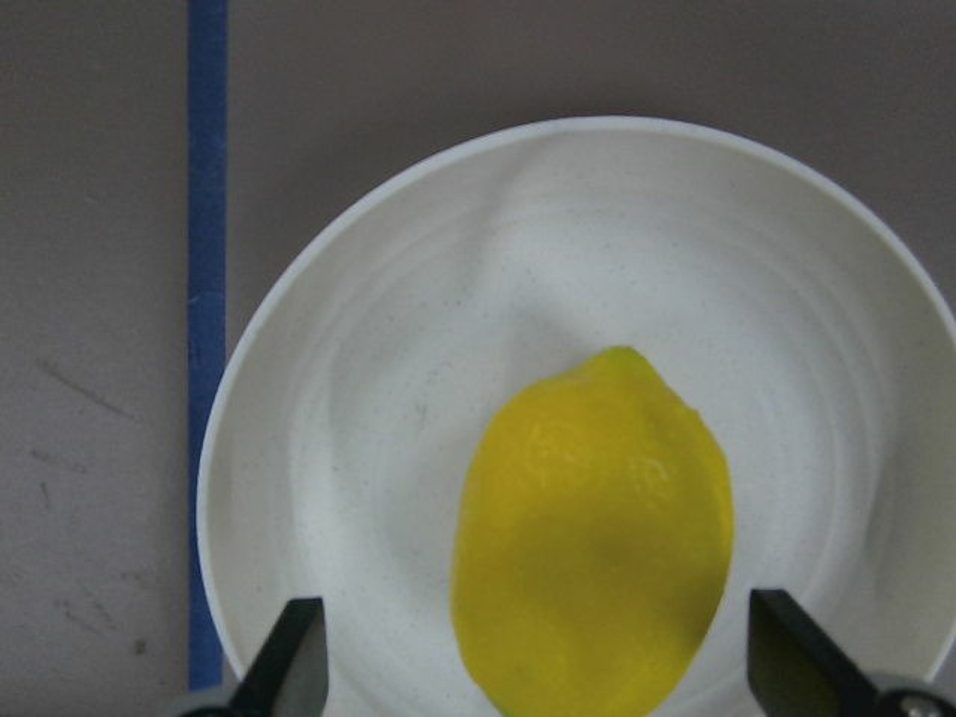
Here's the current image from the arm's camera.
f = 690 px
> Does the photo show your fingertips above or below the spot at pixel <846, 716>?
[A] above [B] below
A
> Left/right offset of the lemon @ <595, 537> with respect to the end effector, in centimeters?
Right by 1.1 cm
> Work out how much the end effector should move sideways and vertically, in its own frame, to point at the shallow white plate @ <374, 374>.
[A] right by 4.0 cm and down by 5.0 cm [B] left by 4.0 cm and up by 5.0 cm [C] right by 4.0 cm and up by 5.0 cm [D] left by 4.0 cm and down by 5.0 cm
B
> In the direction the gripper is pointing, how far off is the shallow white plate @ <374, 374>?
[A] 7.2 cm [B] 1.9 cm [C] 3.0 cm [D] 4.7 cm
C
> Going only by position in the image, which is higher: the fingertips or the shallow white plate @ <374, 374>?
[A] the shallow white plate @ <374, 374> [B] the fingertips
A
